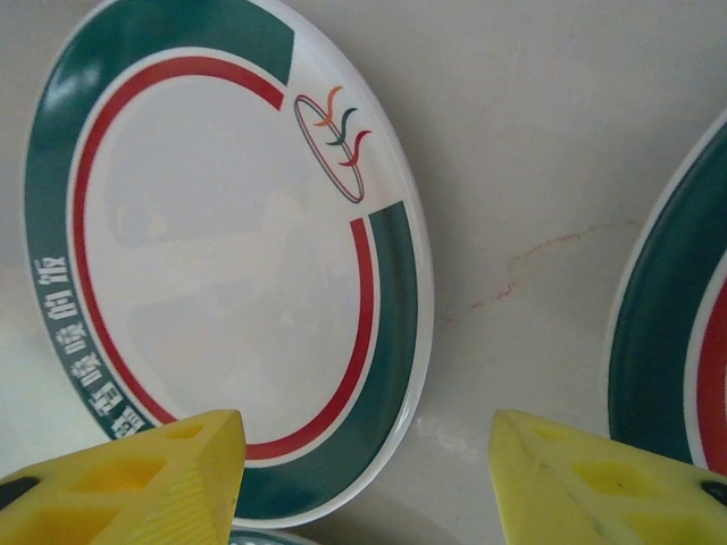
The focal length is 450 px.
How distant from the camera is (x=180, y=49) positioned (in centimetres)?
13.9

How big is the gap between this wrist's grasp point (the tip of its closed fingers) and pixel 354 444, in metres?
0.04

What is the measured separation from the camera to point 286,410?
6.15 inches

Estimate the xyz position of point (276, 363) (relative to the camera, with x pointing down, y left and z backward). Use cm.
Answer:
(3.2, 2.9, -15.5)

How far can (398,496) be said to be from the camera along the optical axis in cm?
14.3

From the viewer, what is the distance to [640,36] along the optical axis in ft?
0.31

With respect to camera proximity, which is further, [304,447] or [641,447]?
[304,447]

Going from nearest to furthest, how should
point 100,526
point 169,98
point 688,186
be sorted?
point 100,526 < point 688,186 < point 169,98

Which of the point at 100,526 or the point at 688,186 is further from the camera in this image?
the point at 688,186

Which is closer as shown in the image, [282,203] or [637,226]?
[637,226]

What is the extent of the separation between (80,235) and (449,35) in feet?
0.54

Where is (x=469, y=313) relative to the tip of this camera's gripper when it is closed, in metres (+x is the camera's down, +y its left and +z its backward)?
(-0.022, -0.028, -0.028)

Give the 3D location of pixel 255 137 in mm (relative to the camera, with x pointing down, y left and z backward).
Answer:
(-42, 33, -139)

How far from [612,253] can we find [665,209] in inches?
0.69

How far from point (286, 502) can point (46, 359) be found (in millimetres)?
163

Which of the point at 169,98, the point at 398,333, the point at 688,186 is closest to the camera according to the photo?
the point at 688,186

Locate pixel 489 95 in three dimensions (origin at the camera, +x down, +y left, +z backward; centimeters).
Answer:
(-4.4, -3.1, -10.9)

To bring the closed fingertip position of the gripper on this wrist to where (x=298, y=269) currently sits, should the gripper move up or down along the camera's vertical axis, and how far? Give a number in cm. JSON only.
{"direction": "up", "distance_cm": 3.5}

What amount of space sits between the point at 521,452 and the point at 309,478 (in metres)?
0.09

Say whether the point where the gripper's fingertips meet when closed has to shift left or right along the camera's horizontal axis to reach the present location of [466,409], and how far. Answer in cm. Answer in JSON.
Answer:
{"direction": "right", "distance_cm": 2.9}

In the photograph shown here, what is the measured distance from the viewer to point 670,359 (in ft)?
0.31

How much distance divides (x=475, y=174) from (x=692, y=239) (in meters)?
0.05

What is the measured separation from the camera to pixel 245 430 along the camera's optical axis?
0.17 m

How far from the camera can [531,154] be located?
0.353ft

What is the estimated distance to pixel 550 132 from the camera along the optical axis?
4.12 inches

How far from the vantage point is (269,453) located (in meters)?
0.16

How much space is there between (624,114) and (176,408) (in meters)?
0.18
